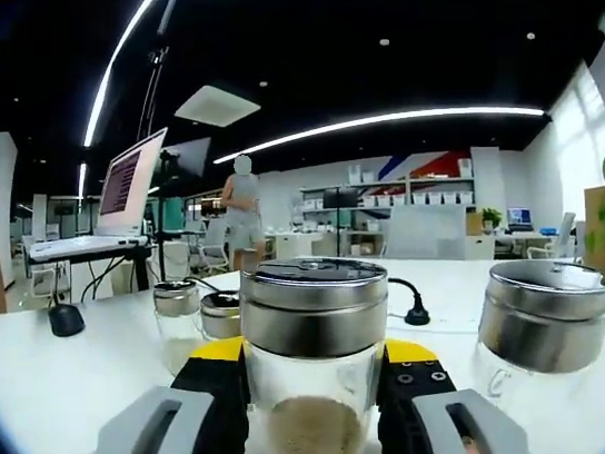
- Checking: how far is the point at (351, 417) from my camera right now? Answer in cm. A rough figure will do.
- 7 cm
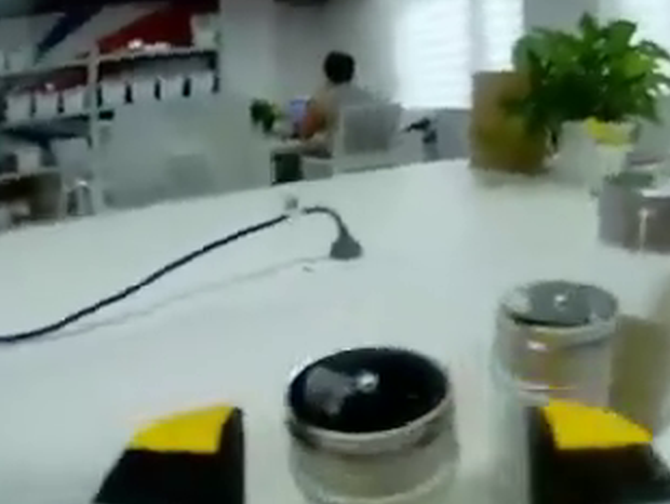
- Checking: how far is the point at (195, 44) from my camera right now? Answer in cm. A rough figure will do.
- 441 cm
